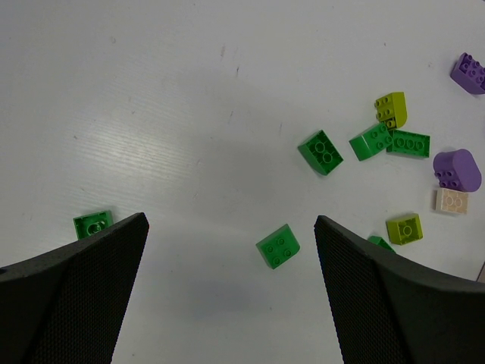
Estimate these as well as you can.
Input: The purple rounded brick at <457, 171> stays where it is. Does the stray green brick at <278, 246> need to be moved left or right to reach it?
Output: Right
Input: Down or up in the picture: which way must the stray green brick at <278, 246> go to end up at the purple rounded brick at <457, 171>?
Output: Up
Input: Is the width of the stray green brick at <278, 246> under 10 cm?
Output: Yes
